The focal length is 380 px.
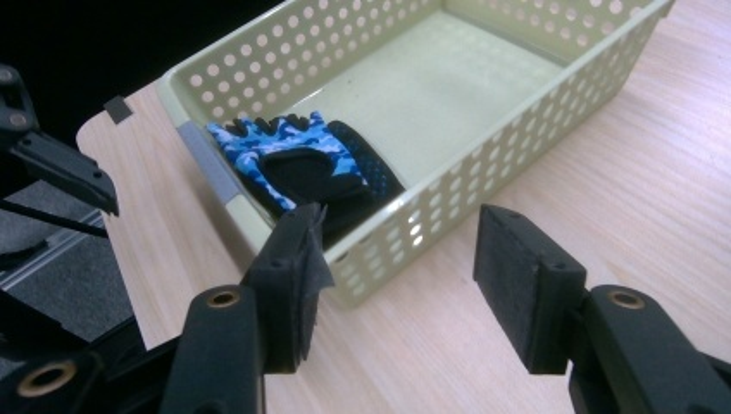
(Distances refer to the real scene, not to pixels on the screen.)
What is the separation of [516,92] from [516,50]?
0.051 meters

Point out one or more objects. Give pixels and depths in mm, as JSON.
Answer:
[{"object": "basket wall", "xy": [483, 163], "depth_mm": 209}]

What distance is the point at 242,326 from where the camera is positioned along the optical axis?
0.197 feet

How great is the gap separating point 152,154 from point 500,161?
1.020ft

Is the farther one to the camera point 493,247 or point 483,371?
point 483,371

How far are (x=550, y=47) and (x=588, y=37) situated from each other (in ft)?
0.104

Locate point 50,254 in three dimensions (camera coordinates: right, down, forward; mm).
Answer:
(-980, 149, 1160)

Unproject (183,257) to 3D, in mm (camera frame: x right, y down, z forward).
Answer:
(-137, 39, 282)

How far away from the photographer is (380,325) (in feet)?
0.747

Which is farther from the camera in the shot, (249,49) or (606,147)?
(249,49)

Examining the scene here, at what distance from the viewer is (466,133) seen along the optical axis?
29.2 cm

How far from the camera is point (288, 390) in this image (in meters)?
0.218

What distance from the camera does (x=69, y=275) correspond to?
1103 millimetres

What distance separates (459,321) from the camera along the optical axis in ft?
0.721

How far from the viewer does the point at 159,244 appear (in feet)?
0.967

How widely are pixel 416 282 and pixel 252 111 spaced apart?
207 millimetres

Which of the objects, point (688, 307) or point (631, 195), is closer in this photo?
point (688, 307)

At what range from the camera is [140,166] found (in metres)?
0.347
